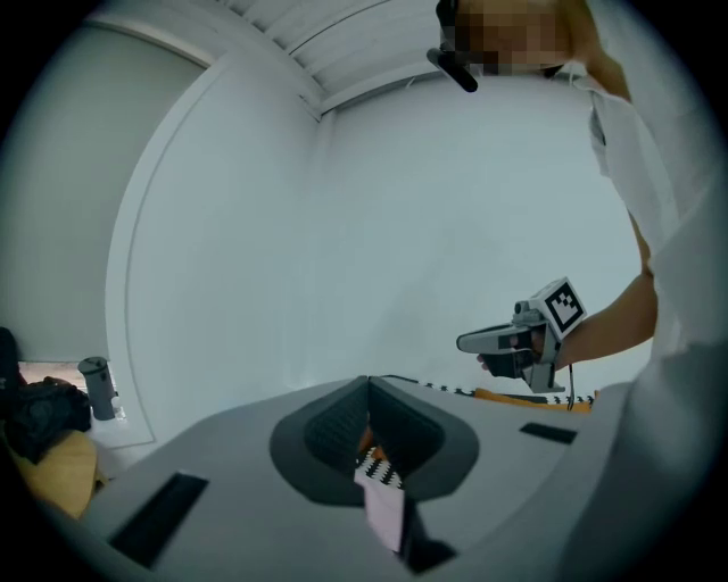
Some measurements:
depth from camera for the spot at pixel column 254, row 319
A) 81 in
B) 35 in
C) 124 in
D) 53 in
B
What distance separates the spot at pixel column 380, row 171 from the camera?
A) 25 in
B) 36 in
B
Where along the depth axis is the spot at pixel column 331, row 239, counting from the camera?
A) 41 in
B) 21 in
A
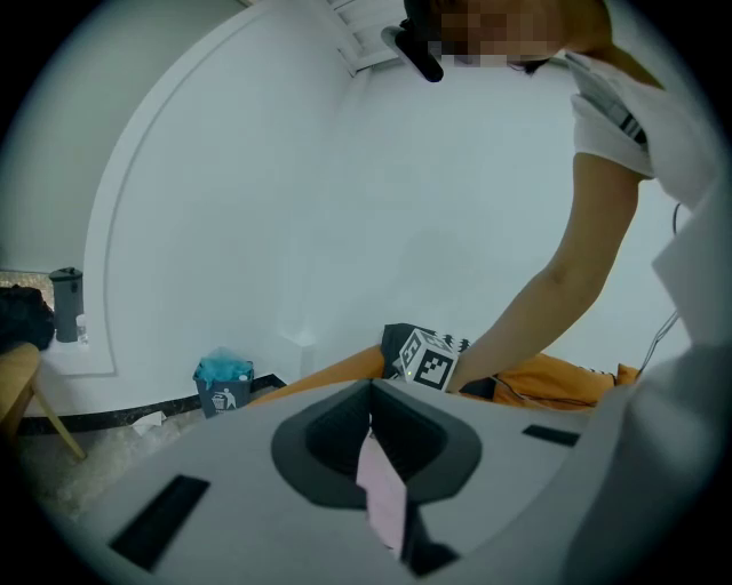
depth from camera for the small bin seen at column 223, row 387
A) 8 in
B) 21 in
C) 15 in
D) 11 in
B
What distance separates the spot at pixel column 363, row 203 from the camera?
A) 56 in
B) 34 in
B
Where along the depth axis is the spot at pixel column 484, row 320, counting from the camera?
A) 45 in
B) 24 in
B
